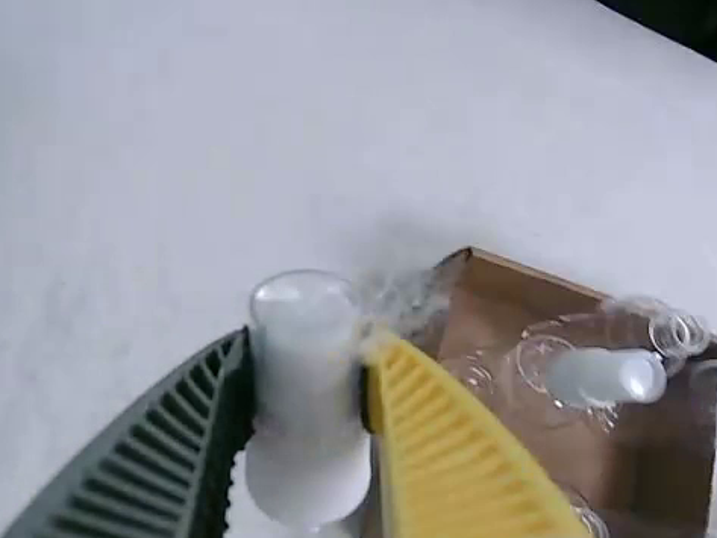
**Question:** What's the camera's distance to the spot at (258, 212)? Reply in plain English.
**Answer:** 14.7 inches from the camera.

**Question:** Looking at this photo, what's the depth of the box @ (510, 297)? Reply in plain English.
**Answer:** 15.4 inches from the camera.

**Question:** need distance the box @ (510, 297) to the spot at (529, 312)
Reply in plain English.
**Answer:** About 0.7 inches, straight-line.

